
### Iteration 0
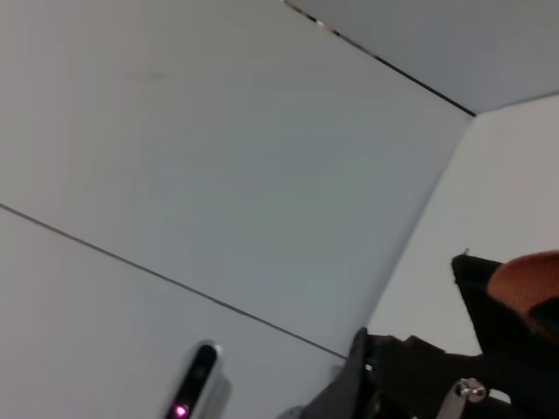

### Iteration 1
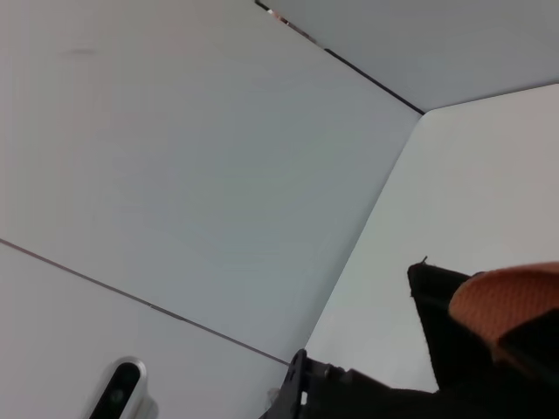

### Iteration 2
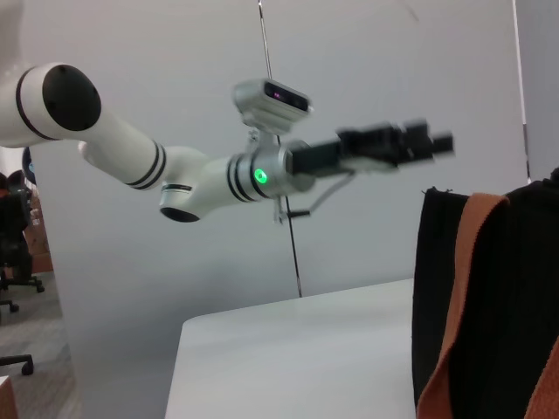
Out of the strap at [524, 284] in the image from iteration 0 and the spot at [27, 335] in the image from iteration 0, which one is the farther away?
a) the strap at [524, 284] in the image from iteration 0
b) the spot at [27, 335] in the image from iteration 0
b
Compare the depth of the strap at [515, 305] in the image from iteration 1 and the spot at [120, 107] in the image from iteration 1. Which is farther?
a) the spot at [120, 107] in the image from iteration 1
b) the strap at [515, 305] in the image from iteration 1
a
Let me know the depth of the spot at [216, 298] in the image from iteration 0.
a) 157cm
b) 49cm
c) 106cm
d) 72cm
d
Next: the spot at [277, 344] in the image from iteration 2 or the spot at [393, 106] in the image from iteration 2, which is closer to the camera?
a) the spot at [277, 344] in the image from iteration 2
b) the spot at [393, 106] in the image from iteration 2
a
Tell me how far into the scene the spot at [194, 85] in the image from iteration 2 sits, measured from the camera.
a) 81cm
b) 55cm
a
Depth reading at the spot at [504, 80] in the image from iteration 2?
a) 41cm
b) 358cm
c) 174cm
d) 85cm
d
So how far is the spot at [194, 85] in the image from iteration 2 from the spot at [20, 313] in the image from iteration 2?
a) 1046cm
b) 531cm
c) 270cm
c
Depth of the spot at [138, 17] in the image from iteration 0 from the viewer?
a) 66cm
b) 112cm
a
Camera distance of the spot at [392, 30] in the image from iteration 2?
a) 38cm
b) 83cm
b
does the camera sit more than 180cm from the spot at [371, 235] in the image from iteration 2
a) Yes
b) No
b
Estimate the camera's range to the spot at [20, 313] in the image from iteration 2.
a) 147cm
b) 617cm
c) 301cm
c
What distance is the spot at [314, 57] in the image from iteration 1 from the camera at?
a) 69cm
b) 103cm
a
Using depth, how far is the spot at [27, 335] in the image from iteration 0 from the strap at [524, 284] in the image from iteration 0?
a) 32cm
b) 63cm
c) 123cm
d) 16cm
b
